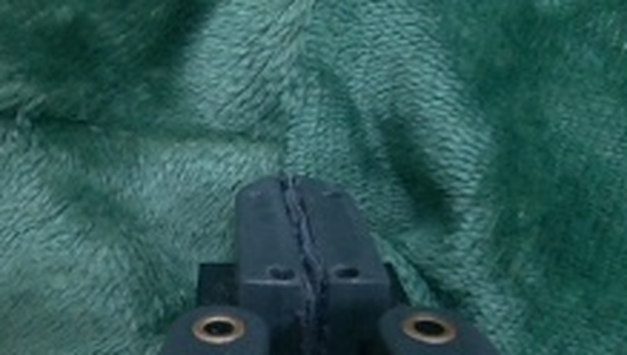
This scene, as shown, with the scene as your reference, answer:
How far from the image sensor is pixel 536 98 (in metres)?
0.10

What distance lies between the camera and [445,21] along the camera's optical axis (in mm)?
100

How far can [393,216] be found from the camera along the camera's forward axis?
0.10 m

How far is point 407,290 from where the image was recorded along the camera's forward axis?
0.10 m

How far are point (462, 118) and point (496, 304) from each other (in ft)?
0.09

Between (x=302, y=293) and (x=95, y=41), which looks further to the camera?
(x=95, y=41)

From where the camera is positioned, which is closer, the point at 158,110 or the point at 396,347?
the point at 396,347

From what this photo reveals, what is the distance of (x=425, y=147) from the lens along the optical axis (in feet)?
0.32

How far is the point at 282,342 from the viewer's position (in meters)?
0.08

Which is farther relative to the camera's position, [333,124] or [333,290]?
[333,124]

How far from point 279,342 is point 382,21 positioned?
0.05 meters

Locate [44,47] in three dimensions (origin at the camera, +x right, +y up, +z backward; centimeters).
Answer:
(-4.1, 2.0, -9.1)

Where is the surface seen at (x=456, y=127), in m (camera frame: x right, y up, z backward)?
(0.021, 0.007, -0.096)

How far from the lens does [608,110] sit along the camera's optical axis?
0.323 feet

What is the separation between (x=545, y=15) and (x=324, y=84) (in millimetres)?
35

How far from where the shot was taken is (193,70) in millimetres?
112

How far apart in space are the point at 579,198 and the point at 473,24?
1.20 inches
